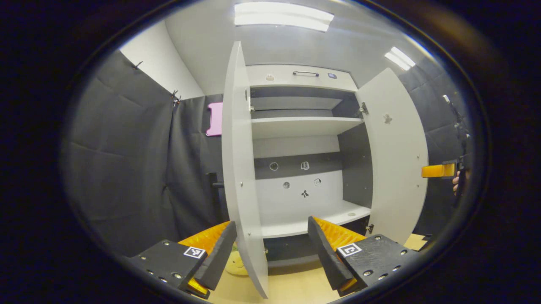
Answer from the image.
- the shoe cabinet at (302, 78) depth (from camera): 37.1 centimeters
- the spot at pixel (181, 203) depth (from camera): 66.6 centimeters
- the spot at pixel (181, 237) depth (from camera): 62.0 centimeters
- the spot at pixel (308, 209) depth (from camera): 49.8 centimeters
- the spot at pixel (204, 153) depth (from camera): 74.0 centimeters
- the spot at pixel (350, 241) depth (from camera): 7.1 centimeters
